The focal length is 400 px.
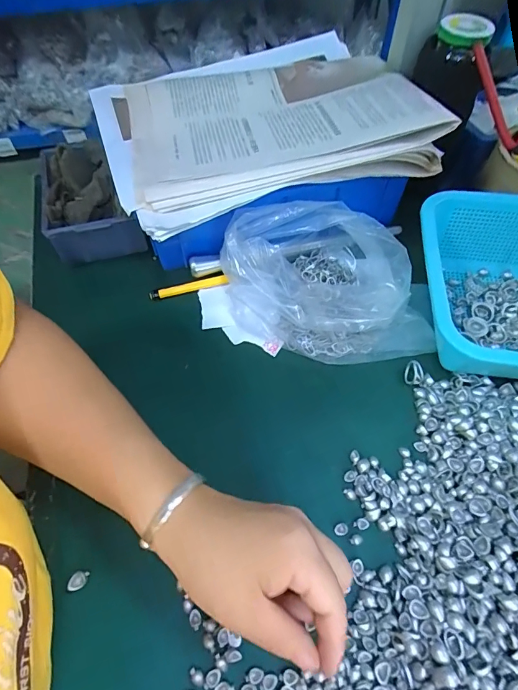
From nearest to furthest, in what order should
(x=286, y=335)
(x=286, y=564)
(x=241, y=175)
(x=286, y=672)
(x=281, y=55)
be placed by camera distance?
1. (x=286, y=564)
2. (x=286, y=672)
3. (x=241, y=175)
4. (x=286, y=335)
5. (x=281, y=55)

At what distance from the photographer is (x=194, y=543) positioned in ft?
0.712

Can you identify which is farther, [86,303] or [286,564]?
[86,303]

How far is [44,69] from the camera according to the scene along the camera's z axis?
2.042m

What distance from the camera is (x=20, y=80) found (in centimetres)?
214.0

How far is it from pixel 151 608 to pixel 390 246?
0.339m

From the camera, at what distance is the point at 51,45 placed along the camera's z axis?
7.040ft

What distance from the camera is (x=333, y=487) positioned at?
309 millimetres

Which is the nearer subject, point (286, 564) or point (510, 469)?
point (286, 564)

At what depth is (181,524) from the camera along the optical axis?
0.728 ft

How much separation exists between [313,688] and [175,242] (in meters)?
0.382

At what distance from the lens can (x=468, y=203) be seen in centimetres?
38.1

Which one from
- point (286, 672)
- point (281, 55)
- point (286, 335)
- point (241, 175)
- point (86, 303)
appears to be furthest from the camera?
point (86, 303)

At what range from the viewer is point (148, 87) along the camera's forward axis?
43.0 cm

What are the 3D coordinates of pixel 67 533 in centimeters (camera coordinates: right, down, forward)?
(-13.9, 13.8, 29.3)

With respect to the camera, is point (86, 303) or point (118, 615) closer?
point (118, 615)

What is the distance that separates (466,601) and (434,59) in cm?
47.0

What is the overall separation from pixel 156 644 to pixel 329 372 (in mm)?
238

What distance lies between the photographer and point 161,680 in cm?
24.6

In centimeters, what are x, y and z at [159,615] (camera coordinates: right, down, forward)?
(-6.5, 17.8, 26.4)

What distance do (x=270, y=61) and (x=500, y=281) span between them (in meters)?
0.344

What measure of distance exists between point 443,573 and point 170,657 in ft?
0.611

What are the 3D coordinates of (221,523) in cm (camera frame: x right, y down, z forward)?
(-2.1, 9.9, 22.2)
